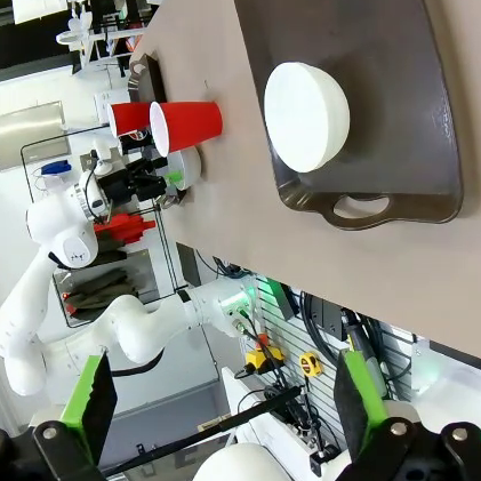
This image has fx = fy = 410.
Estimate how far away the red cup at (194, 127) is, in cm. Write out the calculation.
Actual size: about 12.1 cm
Endpoints: (152, 129), (222, 127)
Apparent size = sqrt((222 - 152)^2 + (129 - 127)^2) = 70 px
Distance from the camera = focal length * actual size / apparent size = 410 * 12.1 / 70 = 70.9 cm
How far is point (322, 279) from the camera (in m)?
0.548
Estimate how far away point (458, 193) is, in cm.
28.1
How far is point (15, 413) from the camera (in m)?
4.340
